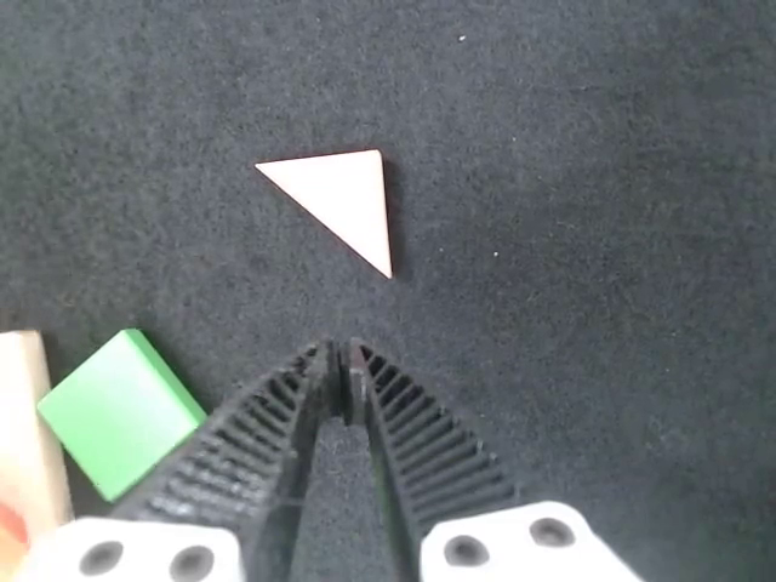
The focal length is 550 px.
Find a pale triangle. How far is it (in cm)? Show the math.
Pixel: (341, 187)
Endpoints: (322, 222), (380, 153)
Size in pixels = √((380 − 322)² + (222 − 153)²) = 90 px
True size ≈ 2.6 cm
Distance = focal length × true size ÷ size in pixels = 550 × 2.6 ÷ 90 = 15.9 cm
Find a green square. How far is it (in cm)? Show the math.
Pixel: (123, 411)
Endpoints: (70, 452), (172, 372)
Size in pixels = √((172 − 70)² + (452 − 372)²) = 130 px
True size ≈ 3.7 cm
Distance = focal length × true size ÷ size in pixels = 550 × 3.7 ÷ 130 = 15.7 cm
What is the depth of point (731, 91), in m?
0.154
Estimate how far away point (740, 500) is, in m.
0.153
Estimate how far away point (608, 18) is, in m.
0.157
